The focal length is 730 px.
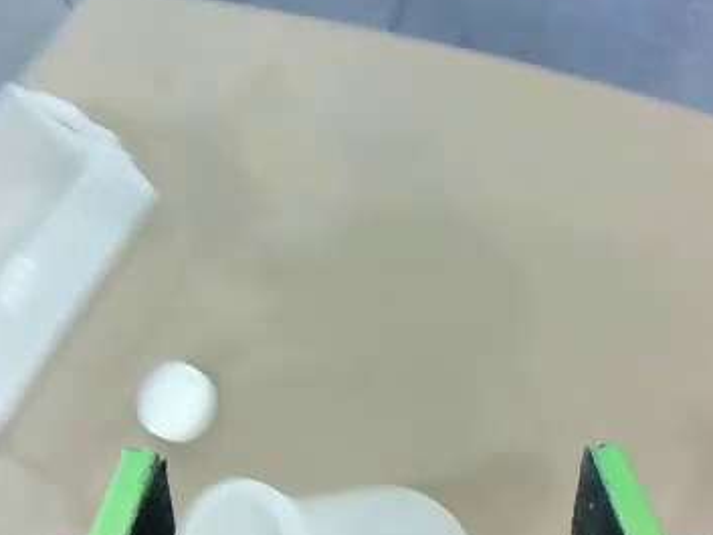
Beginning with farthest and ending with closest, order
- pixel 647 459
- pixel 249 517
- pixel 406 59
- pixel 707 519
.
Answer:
pixel 406 59 → pixel 647 459 → pixel 707 519 → pixel 249 517

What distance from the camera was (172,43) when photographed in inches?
27.49

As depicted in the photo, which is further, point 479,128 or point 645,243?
point 479,128

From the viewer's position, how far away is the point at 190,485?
46.3 centimetres

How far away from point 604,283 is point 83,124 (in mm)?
418

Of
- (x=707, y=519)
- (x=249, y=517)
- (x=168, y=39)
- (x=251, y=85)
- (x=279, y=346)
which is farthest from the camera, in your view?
(x=168, y=39)

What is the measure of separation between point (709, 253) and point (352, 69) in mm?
318

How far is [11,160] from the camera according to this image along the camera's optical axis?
0.671 meters

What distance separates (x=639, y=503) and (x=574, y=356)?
0.952ft

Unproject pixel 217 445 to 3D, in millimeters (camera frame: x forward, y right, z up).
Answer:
(469, -92, -118)

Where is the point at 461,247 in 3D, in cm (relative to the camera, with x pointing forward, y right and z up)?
(46.7, 6.8, 1.3)

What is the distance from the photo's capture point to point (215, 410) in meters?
0.481

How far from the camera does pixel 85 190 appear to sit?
0.533 meters

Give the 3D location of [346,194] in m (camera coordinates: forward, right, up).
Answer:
(0.523, -0.007, 0.052)

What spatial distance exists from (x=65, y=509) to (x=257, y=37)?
0.440 metres

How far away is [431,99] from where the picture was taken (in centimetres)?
53.4

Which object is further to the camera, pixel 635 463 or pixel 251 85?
pixel 251 85

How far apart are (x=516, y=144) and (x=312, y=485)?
0.262 meters

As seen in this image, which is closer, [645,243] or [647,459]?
[647,459]

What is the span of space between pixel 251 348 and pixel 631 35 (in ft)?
4.711

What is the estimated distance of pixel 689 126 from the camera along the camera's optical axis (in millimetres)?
442

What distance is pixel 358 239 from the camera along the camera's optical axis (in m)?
0.500

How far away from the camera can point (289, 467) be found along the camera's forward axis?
442 millimetres
